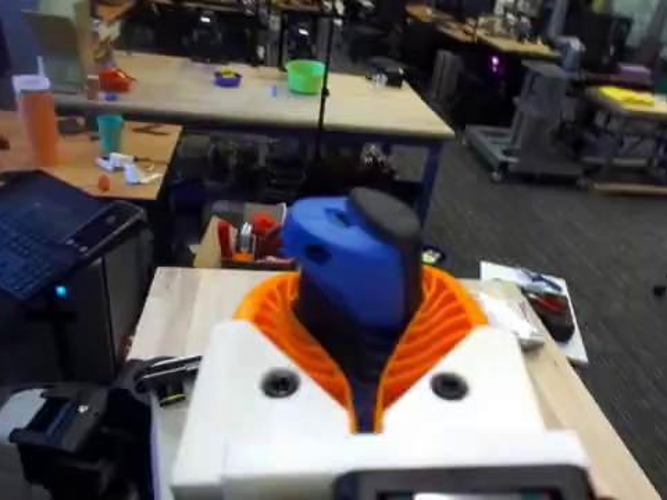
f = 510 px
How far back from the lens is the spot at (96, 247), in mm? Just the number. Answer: 1072
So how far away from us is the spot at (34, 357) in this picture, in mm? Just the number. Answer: 1955
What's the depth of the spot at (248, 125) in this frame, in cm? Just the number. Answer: 225.3
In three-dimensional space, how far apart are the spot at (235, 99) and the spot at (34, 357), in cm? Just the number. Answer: 139.5
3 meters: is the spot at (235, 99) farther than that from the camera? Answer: No.
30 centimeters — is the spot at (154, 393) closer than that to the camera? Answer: No.
